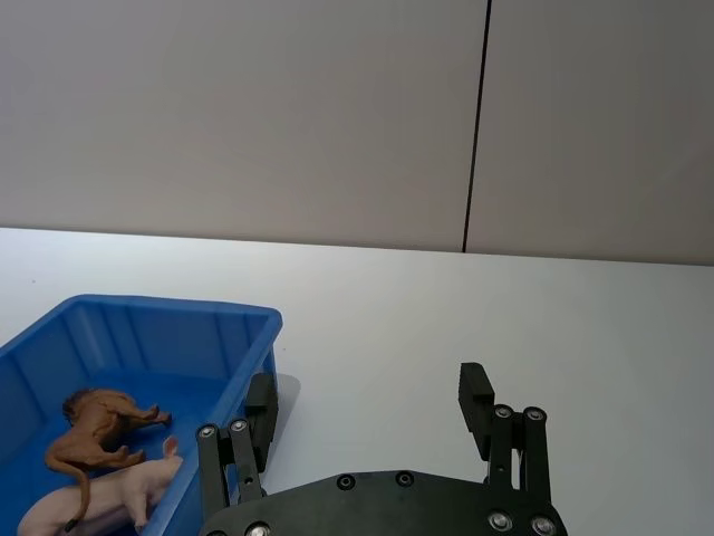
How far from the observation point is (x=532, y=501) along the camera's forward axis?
0.104 meters

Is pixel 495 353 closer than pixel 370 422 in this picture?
No

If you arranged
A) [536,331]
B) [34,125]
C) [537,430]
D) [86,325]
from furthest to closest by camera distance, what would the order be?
[34,125]
[536,331]
[86,325]
[537,430]

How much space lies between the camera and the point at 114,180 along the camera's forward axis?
595 millimetres

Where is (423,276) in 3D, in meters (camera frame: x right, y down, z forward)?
(0.079, 0.009, 0.510)

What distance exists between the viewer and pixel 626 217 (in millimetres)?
512

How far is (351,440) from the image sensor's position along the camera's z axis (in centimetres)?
31.3

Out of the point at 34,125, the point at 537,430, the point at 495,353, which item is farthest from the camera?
the point at 34,125

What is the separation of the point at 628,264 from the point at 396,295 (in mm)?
292

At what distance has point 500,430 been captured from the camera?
145mm

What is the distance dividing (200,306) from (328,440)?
0.138m

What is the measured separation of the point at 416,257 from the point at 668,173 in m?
0.293

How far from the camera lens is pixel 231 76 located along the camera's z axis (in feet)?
1.666

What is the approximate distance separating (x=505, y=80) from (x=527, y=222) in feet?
0.552

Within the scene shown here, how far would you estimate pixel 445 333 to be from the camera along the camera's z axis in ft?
1.376

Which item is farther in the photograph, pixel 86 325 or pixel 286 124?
pixel 286 124

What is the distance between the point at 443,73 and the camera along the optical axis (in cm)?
47.2

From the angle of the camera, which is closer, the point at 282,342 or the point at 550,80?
the point at 282,342

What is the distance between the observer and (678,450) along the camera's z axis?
30.0 centimetres

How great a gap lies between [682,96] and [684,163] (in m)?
0.072

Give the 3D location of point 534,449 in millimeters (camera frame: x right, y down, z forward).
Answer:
(57, 58, 139)

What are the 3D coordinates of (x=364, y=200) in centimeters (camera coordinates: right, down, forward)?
(1.1, -8.6, 55.8)

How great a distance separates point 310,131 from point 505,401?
367mm
